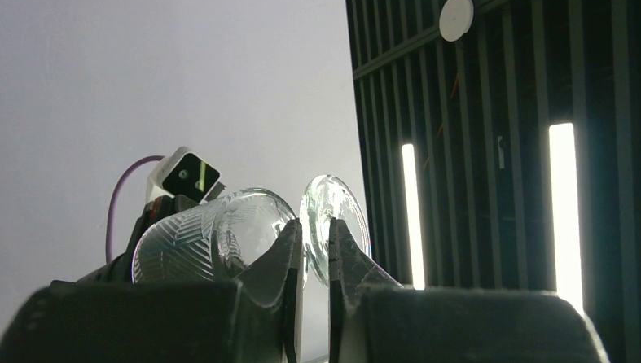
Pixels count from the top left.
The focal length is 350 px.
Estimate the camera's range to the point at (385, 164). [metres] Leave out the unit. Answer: 2.66
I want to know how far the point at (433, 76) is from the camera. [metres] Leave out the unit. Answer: 2.10
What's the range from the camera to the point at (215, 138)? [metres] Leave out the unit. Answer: 0.77
